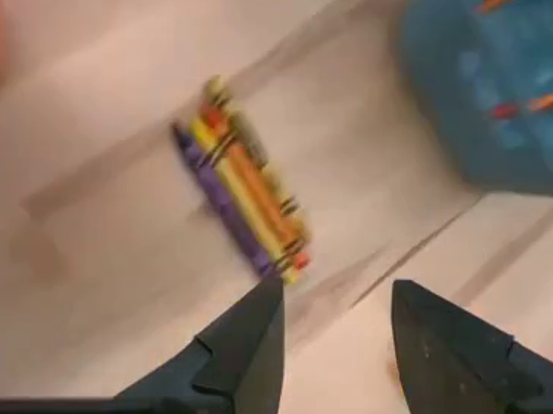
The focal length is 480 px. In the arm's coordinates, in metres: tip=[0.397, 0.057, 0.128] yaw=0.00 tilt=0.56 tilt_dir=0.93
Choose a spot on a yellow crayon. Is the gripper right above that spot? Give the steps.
Yellow crayon: at (218, 94)
Where the gripper would land: (223, 279)
Gap right in the image ≈ -0.005 m
Gap up in the image ≈ 0.088 m
Image right, in the arm's axes = (cos(yaw), sin(yaw)) = (cos(0.00), sin(0.00)) = (1.000, 0.000)
Image up, in the arm's axes = (-sin(yaw), cos(yaw)) = (0.000, 1.000)
Move = gap right × image right + gap up × image up = -0.005 × (1.000, 0.000) + 0.088 × (0.000, 1.000) = (-0.005, 0.088) m
New position = tip + move = (0.397, 0.057) + (-0.005, 0.088) = (0.392, 0.145) m
Length of the move = √((-0.005)² + 0.088²) = 0.088 m
Lined up (within 0.02 m)? 0.088 ≥ 0.02, so no
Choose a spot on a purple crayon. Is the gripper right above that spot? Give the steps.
Purple crayon: at (218, 195)
Where the gripper would land: (223, 279)
Gap right in the image ≈ -0.004 m
Gap up in the image ≈ 0.039 m
Image right, in the arm's axes = (cos(yaw), sin(yaw)) = (cos(0.00), sin(0.00)) = (1.000, 0.000)
Image up, in the arm's axes = (-sin(yaw), cos(yaw)) = (0.000, 1.000)
Move = gap right × image right + gap up × image up = -0.004 × (1.000, 0.000) + 0.039 × (0.000, 1.000) = (-0.004, 0.039) m
New position = tip + move = (0.397, 0.057) + (-0.004, 0.039) = (0.393, 0.096) m
Length of the move = √((-0.004)² + 0.039²) = 0.039 m
Lined up (within 0.02 m)? 0.039 ≥ 0.02, so no
